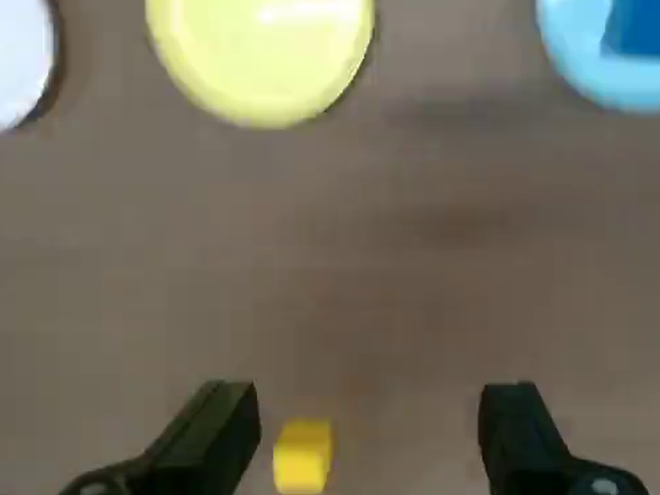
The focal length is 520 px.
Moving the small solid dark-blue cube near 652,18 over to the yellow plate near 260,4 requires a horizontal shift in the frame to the left.
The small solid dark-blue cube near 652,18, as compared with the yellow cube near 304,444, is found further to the right in the image.
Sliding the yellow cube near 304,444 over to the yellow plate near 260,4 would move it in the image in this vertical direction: up.
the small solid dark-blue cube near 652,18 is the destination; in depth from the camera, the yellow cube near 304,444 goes closer
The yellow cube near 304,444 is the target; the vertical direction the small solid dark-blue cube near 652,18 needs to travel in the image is down.
